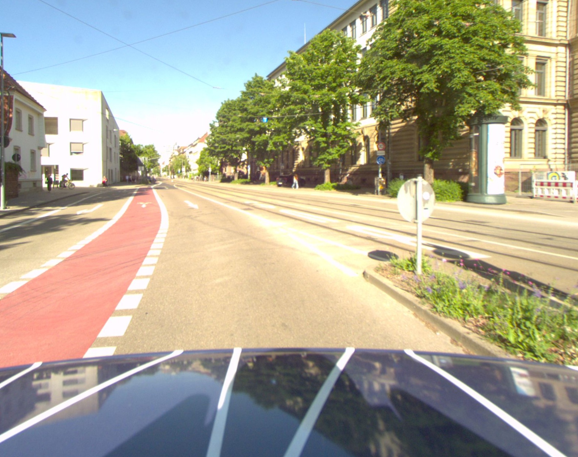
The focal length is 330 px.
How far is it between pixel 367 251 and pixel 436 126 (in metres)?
16.2

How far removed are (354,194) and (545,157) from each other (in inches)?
593

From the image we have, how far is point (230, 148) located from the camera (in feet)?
189

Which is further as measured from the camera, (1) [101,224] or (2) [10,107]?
(2) [10,107]

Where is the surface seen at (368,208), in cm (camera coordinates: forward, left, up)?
(1653, -358, 103)

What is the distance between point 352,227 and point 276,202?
867cm

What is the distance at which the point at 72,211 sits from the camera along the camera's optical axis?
606 inches

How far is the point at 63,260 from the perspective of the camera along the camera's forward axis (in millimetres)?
6504

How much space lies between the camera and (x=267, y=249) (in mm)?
7691

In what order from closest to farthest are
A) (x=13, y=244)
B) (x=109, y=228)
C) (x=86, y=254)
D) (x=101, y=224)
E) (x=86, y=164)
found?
(x=86, y=254) → (x=13, y=244) → (x=109, y=228) → (x=101, y=224) → (x=86, y=164)

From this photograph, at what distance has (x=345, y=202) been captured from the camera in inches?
775

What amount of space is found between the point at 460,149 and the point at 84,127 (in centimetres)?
4448

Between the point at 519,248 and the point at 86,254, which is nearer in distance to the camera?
the point at 86,254

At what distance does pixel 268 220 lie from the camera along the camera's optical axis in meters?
12.1

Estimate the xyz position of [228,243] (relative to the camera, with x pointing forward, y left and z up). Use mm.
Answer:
(8269, 1572, -369)

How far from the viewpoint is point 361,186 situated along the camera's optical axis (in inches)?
1431

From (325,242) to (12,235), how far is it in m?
9.61

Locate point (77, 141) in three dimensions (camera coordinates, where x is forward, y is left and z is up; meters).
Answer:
(40.98, 29.30, 11.84)

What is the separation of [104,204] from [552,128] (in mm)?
32841

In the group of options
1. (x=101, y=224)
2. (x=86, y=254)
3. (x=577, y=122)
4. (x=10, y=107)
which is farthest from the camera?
(x=577, y=122)

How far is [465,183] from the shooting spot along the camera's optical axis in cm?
2181

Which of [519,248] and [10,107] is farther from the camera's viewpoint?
[10,107]

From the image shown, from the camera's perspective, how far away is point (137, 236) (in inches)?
358
